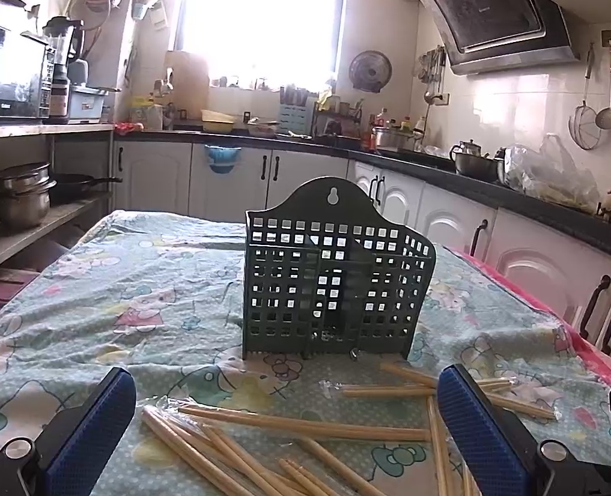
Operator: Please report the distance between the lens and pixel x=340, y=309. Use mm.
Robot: 342 mm.
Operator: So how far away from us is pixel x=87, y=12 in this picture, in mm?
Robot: 1516 mm.
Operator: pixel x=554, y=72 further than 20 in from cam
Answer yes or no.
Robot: Yes.
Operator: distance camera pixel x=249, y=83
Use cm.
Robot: 228.5 cm.
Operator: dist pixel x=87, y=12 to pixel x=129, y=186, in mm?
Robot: 1102 mm.
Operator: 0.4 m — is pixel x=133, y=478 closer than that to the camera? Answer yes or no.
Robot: Yes.
